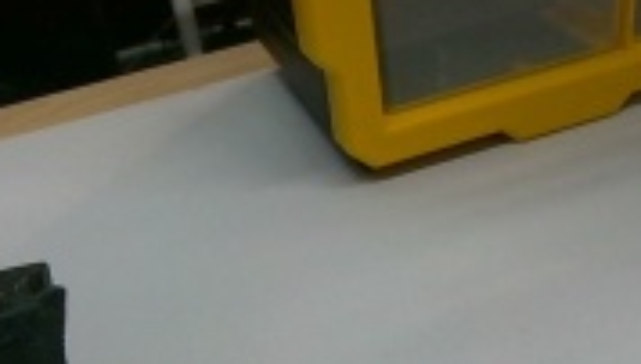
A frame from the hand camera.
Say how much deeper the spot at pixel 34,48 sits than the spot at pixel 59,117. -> 1223 mm.
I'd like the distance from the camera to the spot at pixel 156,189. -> 348 mm.
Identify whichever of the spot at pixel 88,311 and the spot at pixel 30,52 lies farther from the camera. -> The spot at pixel 30,52.
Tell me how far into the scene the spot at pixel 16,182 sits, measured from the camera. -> 372 mm.
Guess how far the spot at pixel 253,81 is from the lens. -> 432 mm.
